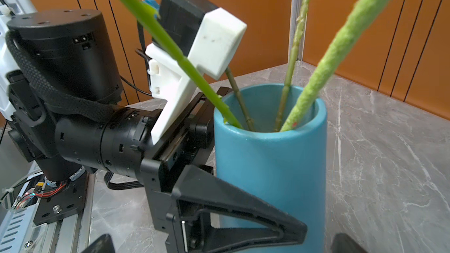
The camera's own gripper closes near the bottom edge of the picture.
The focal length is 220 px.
Taken left-right from the claw, the blue vase at (273,173) is located 3.1 cm to the right.
The along-axis distance from the fingertips to the blue vase at (273,173) works out to 4.0 cm.
